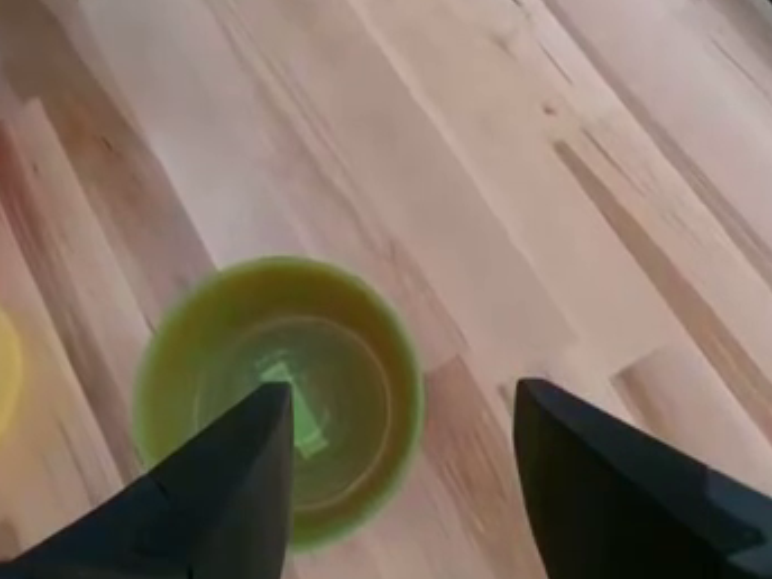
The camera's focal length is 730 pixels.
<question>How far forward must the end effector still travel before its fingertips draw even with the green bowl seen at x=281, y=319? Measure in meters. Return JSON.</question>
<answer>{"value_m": 0.233}</answer>
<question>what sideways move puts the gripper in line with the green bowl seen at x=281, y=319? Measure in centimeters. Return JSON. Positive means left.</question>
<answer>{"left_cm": 4.1}</answer>
